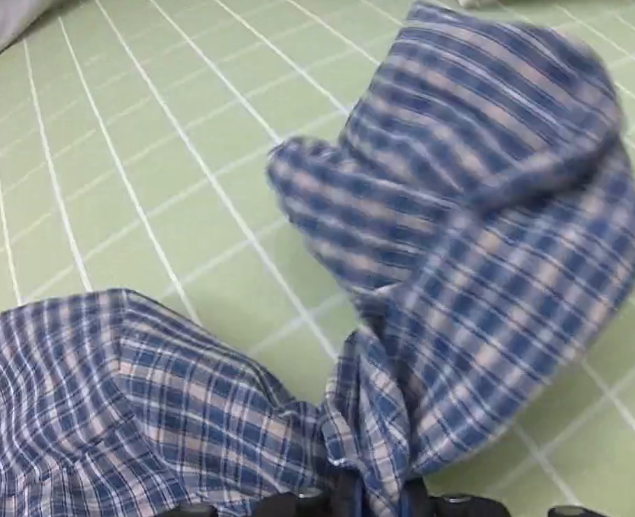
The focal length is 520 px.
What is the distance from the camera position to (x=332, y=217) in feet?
0.575

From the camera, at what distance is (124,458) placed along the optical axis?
0.554 ft

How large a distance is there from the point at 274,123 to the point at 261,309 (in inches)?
4.11

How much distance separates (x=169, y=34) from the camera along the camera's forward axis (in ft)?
1.099

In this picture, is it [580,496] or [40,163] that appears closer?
[580,496]

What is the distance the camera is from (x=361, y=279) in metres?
0.171

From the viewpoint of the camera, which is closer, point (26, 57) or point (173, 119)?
point (173, 119)

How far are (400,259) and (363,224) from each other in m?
0.017

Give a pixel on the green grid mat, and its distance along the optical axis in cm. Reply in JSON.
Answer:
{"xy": [94, 153], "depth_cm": 27.5}

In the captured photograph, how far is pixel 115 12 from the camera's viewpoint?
0.374 metres

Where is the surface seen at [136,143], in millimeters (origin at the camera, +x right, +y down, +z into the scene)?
(-99, -65, 272)

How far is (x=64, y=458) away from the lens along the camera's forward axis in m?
0.176

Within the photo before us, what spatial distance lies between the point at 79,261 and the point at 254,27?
0.187 meters

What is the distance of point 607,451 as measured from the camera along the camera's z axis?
6.23 inches

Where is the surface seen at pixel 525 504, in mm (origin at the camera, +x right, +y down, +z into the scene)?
(70, 82, 154)

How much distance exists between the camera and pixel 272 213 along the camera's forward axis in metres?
0.231

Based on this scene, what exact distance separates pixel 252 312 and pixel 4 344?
0.372 feet

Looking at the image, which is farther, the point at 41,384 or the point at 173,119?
the point at 173,119
